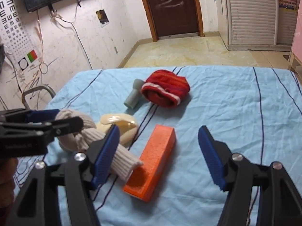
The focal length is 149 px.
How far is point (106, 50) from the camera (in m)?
1.68
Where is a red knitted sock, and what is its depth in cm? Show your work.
Pixel: (167, 91)
Edge pixels: (145, 80), (185, 97)
Span in pixels = sqrt((185 - 145)**2 + (97 - 80)**2) = 43 px
Physical span ~ 7.0 cm
Distance = focal length * physical span / span in pixels = 149 * 7.0 / 43 = 24.3 cm
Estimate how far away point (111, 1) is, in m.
1.73
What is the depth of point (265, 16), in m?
1.33
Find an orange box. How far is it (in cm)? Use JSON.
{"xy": [153, 162], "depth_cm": 14.2}
